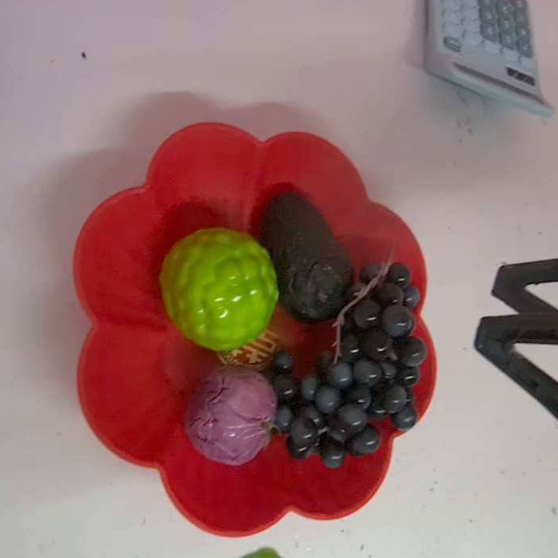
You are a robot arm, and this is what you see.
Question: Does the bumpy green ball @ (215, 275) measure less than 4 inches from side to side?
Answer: Yes

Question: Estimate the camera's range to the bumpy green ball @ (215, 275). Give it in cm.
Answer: Approx. 32.6 centimeters

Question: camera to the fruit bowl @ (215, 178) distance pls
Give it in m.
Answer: Approx. 0.374 meters

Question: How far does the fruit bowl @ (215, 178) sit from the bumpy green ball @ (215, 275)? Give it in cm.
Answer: Approx. 8.3 centimeters

